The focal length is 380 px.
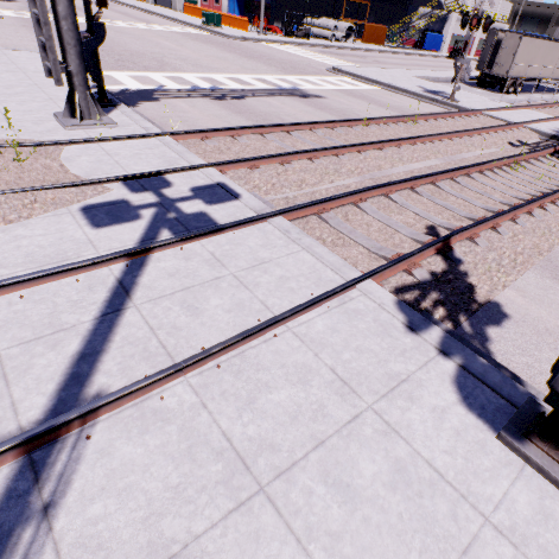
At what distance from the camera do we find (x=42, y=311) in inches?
170

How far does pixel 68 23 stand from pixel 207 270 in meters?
6.82

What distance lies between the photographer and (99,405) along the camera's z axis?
3302 mm

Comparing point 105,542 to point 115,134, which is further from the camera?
point 115,134

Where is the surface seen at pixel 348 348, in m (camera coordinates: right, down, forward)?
(0.78, 0.77, 4.20)

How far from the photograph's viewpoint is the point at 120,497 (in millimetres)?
2874

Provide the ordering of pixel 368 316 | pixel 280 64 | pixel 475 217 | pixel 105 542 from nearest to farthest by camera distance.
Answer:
pixel 105 542 < pixel 368 316 < pixel 475 217 < pixel 280 64

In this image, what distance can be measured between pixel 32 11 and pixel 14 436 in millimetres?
8950

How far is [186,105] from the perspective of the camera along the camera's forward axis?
42.3 ft

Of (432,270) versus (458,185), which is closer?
(432,270)

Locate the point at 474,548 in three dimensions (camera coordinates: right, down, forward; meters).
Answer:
(1.43, 1.97, 2.69)

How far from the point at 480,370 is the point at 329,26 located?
48926 mm

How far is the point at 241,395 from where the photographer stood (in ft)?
11.9

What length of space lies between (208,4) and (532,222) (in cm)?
5231

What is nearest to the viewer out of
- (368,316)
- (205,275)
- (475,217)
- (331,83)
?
(368,316)

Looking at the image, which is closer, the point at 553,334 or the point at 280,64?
the point at 553,334

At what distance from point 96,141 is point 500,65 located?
29.7 metres

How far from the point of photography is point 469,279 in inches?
232

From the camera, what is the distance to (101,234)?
18.4ft

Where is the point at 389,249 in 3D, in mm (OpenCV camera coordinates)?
(1864, -500, 6202)

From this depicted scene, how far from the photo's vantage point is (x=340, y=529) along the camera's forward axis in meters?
2.76

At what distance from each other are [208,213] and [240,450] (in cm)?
418

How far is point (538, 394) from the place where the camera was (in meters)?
4.11
